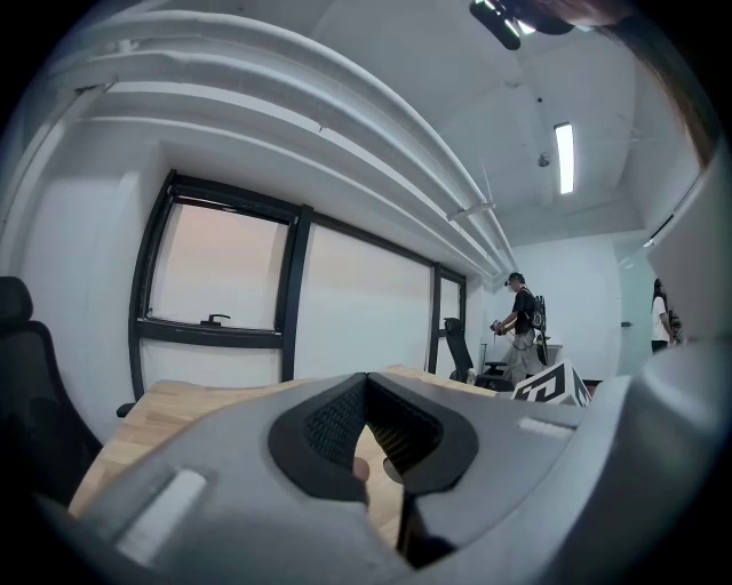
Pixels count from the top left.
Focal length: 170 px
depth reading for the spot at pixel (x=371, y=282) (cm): 152
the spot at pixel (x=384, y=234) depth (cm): 150
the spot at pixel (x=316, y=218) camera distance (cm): 118
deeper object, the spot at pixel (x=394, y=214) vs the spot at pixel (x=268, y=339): spot at pixel (x=394, y=214)
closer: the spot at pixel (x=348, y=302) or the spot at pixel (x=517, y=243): spot at pixel (x=348, y=302)
